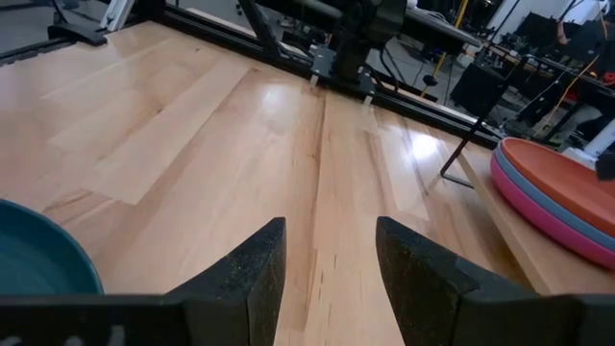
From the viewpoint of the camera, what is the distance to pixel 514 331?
0.153ft

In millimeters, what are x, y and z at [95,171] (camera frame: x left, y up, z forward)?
(167, 3, 246)

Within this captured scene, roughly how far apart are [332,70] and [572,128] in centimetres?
416.6

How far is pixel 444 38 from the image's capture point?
38.58 inches

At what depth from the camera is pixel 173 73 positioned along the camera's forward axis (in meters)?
0.42

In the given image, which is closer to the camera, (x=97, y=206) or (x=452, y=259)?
(x=452, y=259)

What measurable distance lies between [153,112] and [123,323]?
0.34m

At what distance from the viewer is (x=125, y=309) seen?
0.04m

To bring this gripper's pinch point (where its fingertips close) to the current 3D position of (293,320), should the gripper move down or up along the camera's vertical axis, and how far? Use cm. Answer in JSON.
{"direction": "down", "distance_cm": 7.8}

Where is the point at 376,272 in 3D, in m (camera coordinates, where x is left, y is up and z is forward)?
(-0.059, -0.083, 0.265)

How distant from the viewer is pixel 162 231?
22.5 centimetres

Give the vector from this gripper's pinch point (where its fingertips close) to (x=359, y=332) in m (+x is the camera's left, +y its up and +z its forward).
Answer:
(-0.027, -0.091, 0.107)

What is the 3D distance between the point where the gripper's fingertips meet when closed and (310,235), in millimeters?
168

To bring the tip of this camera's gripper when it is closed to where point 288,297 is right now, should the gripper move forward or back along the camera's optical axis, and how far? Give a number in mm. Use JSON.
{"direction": "forward", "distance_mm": 109}

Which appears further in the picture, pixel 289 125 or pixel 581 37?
pixel 581 37

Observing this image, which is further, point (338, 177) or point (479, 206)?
point (479, 206)

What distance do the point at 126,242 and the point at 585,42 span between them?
4473 millimetres

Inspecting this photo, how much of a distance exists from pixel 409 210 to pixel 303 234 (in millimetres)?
150

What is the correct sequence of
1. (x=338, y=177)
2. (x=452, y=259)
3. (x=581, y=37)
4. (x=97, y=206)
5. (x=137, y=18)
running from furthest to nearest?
(x=581, y=37), (x=137, y=18), (x=338, y=177), (x=97, y=206), (x=452, y=259)

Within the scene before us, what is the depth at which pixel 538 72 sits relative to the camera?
3.41 m

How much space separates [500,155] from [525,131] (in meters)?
4.05

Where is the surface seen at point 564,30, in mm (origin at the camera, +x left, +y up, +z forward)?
(-2756, 1545, 3313)

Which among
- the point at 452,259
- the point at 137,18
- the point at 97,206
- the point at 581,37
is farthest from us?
the point at 581,37

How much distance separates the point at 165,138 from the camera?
0.31 m

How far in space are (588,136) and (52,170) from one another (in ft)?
15.34

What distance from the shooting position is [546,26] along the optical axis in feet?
11.67

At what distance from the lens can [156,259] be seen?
20.6 cm
